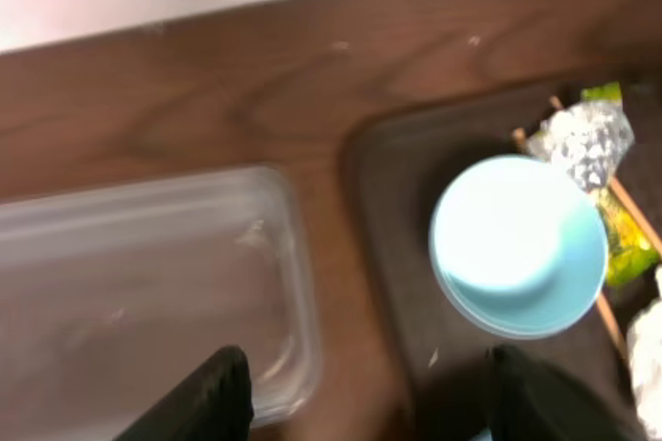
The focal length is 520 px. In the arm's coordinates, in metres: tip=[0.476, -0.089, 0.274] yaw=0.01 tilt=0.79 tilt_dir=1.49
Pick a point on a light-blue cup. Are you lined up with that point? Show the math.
Light-blue cup: pixel (517, 236)
Where the gripper would land if lowered straight down: (328, 363)
Error right in the image ≈ 0.139 m
Error up in the image ≈ 0.093 m
Image right, in the arm's axes = (cos(yaw), sin(yaw)) = (cos(0.01), sin(0.01)) = (1.000, 0.010)
Image up, in the arm's axes = (-sin(yaw), cos(yaw)) = (-0.010, 1.000)
Move = error right × image right + error up × image up = 0.139 × (1.000, 0.010) + 0.093 × (-0.010, 1.000) = (0.138, 0.094) m
Goal = tip + move = (0.476, -0.089) + (0.138, 0.094) = (0.614, 0.005) m
Length of the move = √(0.138² + 0.094²) = 0.167 m
Lined up (within 0.02 m)? 0.167 ≥ 0.02, so no
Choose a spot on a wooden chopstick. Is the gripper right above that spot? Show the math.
Wooden chopstick: pixel (615, 187)
Where the gripper would land if lowered straight down: (328, 363)
Error right in the image ≈ 0.220 m
Error up in the image ≈ 0.134 m
Image right, in the arm's axes = (cos(yaw), sin(yaw)) = (cos(0.01), sin(0.01)) = (1.000, 0.010)
Image up, in the arm's axes = (-sin(yaw), cos(yaw)) = (-0.010, 1.000)
Move = error right × image right + error up × image up = 0.220 × (1.000, 0.010) + 0.134 × (-0.010, 1.000) = (0.219, 0.136) m
Goal = tip + move = (0.476, -0.089) + (0.219, 0.136) = (0.695, 0.047) m
Length of the move = √(0.219² + 0.136²) = 0.258 m
Lined up (within 0.02 m)? 0.258 ≥ 0.02, so no
